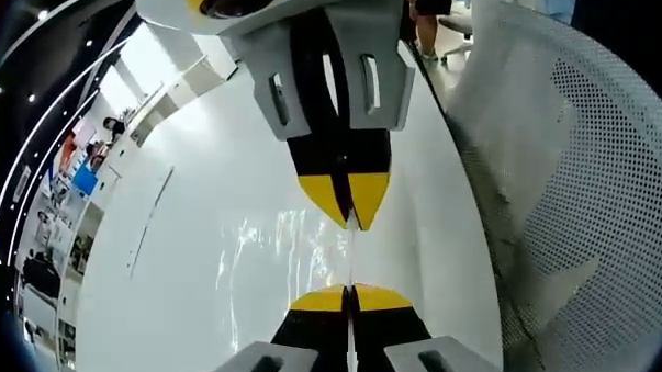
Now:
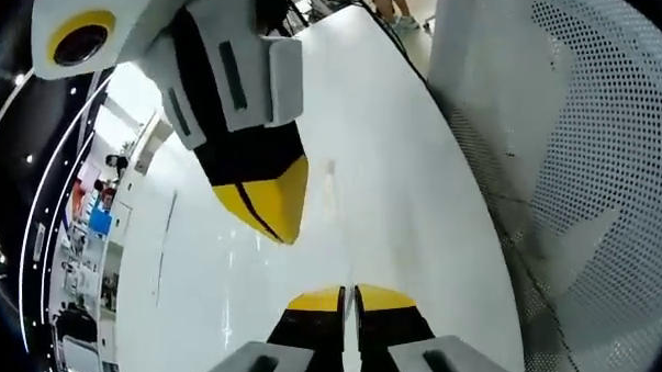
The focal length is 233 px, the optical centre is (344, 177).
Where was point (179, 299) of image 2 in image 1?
[159, 277]
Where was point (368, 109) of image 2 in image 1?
hidden
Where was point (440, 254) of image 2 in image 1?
[439, 272]
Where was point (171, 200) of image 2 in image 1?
[165, 177]
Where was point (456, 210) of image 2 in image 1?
[457, 235]
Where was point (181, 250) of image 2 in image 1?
[170, 229]
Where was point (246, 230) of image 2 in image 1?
[246, 222]
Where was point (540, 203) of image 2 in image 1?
[533, 239]
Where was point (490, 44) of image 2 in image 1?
[512, 93]
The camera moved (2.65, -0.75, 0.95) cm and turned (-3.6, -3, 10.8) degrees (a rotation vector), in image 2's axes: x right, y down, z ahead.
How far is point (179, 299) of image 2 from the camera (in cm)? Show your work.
In image 1: (159, 277)
Lens distortion: too large to triangulate
Depth by eye ≈ 28.0 cm
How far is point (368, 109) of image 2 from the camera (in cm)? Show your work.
In image 1: hidden, so can't triangulate
Depth by eye ≈ 27.7 cm
